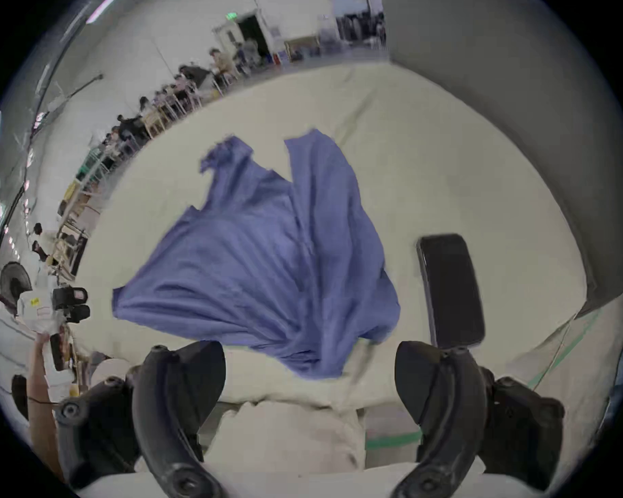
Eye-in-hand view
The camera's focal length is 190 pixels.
depth at the spot at (459, 191): 26.3 centimetres.
camera range gap the spot at (358, 108) over the spot at (191, 336): 18.2 centimetres.
foreground pick, the spot at (424, 216) vs the spot at (450, 120): The spot at (424, 216).
the spot at (285, 300) distance from lens: 25.2 centimetres.
camera range to the spot at (415, 218): 26.0 centimetres.
